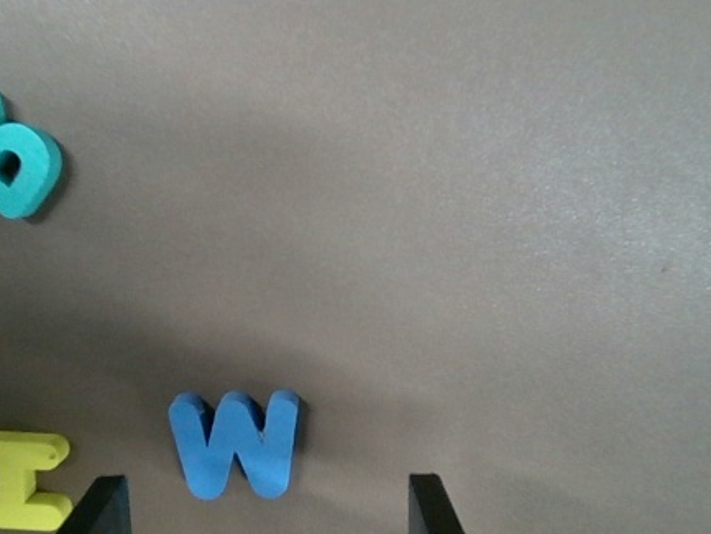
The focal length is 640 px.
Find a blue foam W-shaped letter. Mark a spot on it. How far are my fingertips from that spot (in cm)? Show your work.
Where the fingertips would meet: pixel (268, 497), depth ≈ 16.4 cm
Blue foam W-shaped letter: pixel (211, 442), depth ≈ 19.1 cm
Ahead = object depth - fingertip depth = 19.1 - 16.4 = 2.7 cm
Right of the fingertips ≈ -1.9 cm
Down from the fingertips ≈ -0.7 cm
Total distance = √(ahead² + right² + down²) = √(2.7² + (-1.9)² + (-0.7)²) = 3.4 cm
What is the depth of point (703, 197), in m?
0.18
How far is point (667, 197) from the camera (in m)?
0.18
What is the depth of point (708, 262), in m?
0.18
